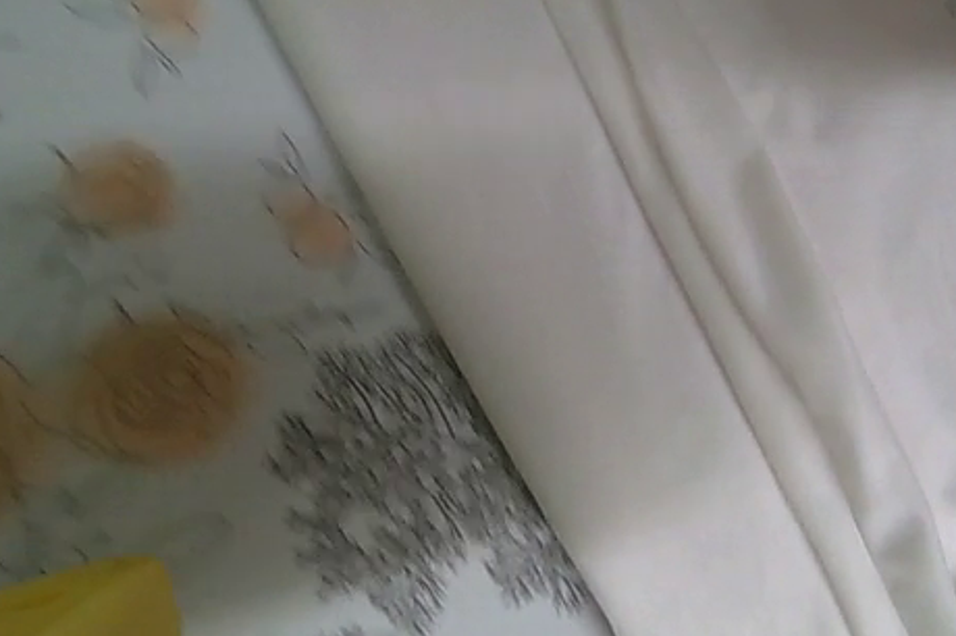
Prompt: Give the horizontal offset in the image from the fingertips to the white cloth at (x=682, y=146). In inches, please.
Response: right 1.1

Prompt: 2.1 inches forward along the gripper axis — would that still leave it short of the white cloth at (x=682, y=146)? (Y/N)
Response: Y.

Prompt: In the gripper's frame of reference, is the white cloth at (x=682, y=146) up or down from the jaws' axis, and how much in inches?
Response: up 0.6

